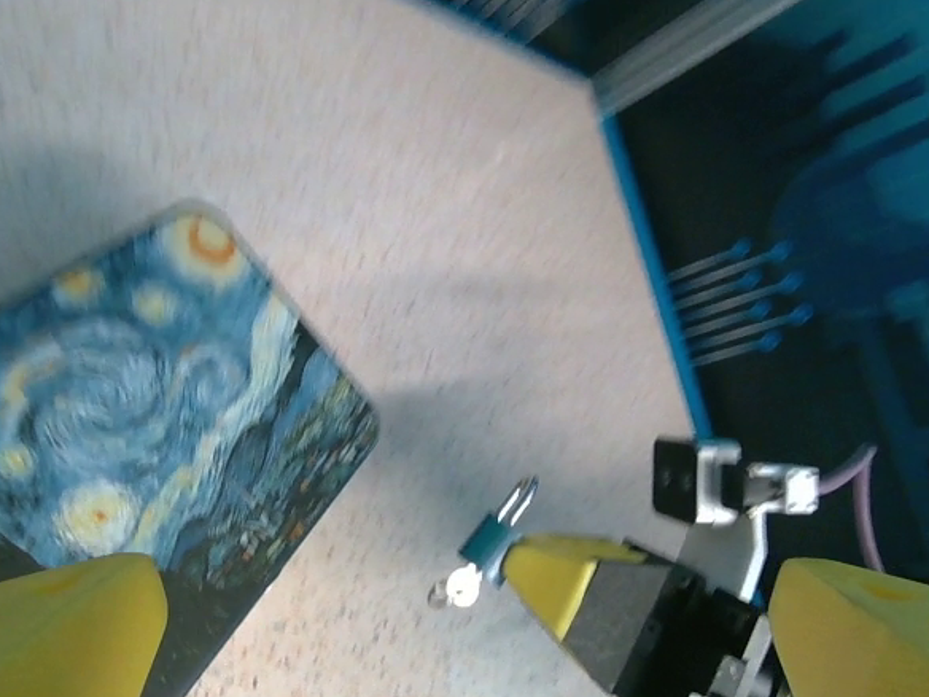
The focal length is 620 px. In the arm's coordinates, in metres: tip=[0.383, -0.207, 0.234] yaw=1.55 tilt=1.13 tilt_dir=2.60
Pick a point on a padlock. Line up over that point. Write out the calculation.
Padlock: pixel (495, 540)
Where the gripper would land: (49, 616)
Offset right in the picture ≈ 0.140 m
Offset up in the picture ≈ 0.034 m
Picture right, in the arm's axes = (cos(yaw), sin(yaw)) = (cos(1.55), sin(1.55)) = (0.021, 1.000)
Picture up, in the arm's axes = (-sin(yaw), cos(yaw)) = (-1.000, 0.021)
Move = offset right * picture right + offset up * picture up = 0.140 * (0.021, 1.000) + 0.034 * (-1.000, 0.021) = (-0.031, 0.141) m
Goal = tip + move = (0.383, -0.207) + (-0.031, 0.141) = (0.352, -0.066) m
Length of the move = sqrt((-0.031)^2 + 0.141^2) = 0.144 m
Lined up before the move (within 0.02 m)? 0.144 >= 0.02, so no
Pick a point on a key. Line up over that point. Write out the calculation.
Key: pixel (462, 587)
Where the gripper would land: (49, 616)
Offset right in the picture ≈ 0.134 m
Offset up in the picture ≈ 0.015 m
Picture right, in the arm's axes = (cos(yaw), sin(yaw)) = (cos(1.55), sin(1.55)) = (0.021, 1.000)
Picture up, in the arm's axes = (-sin(yaw), cos(yaw)) = (-1.000, 0.021)
Move = offset right * picture right + offset up * picture up = 0.134 * (0.021, 1.000) + 0.015 * (-1.000, 0.021) = (-0.012, 0.134) m
Goal = tip + move = (0.383, -0.207) + (-0.012, 0.134) = (0.371, -0.073) m
Length of the move = sqrt((-0.012)^2 + 0.134^2) = 0.135 m
Lined up before the move (within 0.02 m)? 0.135 >= 0.02, so no
